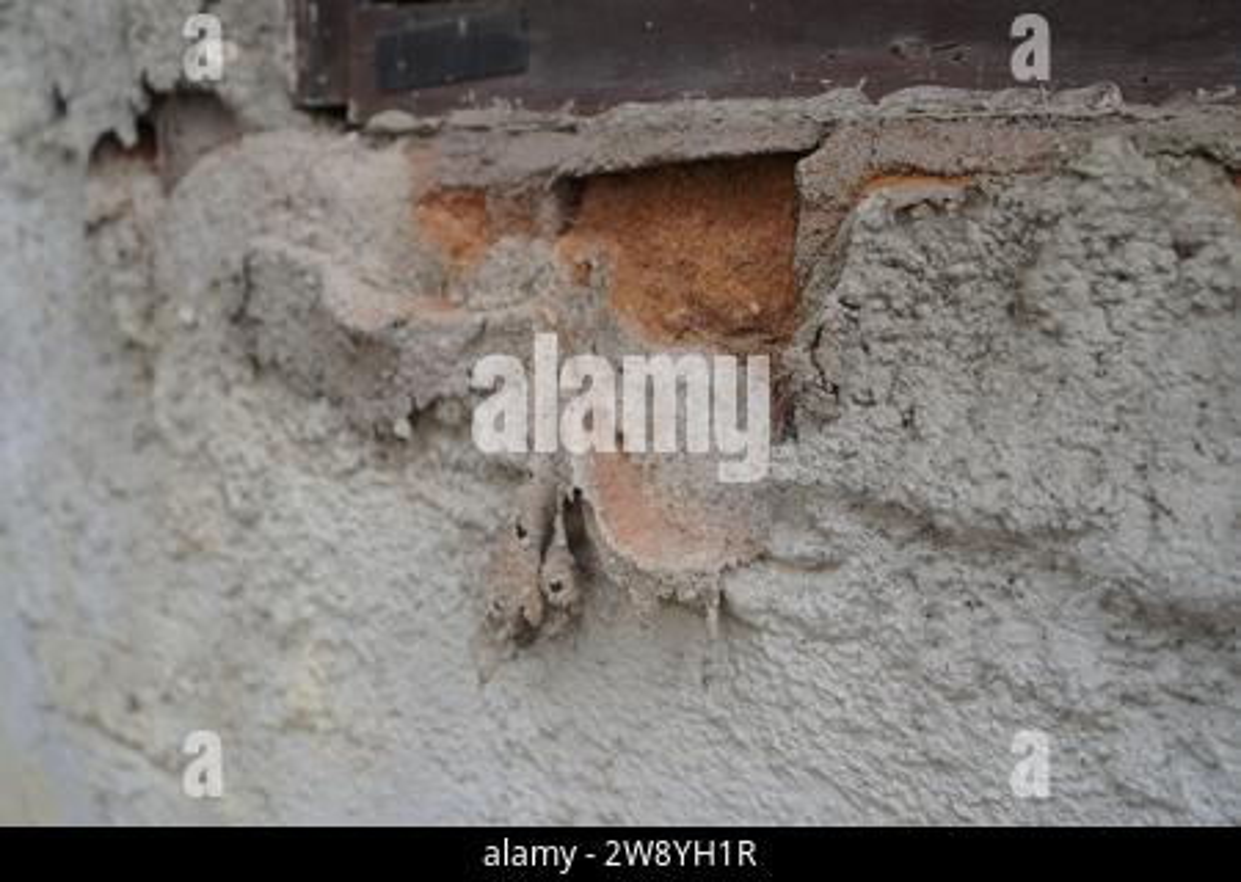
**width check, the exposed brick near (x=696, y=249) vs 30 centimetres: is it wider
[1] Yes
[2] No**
2

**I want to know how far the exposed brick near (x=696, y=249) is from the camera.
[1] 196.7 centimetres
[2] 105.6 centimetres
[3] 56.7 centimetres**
2

